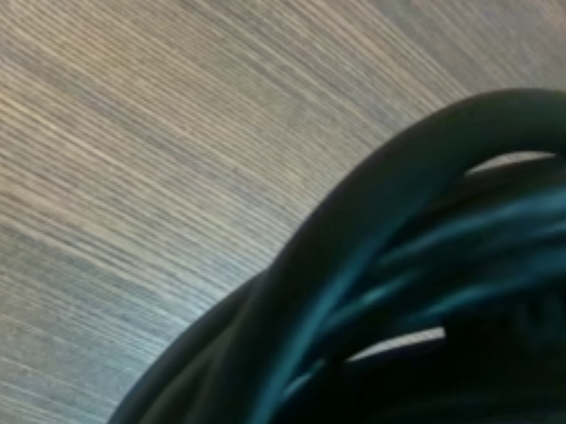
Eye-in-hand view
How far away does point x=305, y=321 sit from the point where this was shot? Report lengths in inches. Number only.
3.1

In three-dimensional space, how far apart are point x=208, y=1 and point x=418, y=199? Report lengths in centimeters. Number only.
22.4

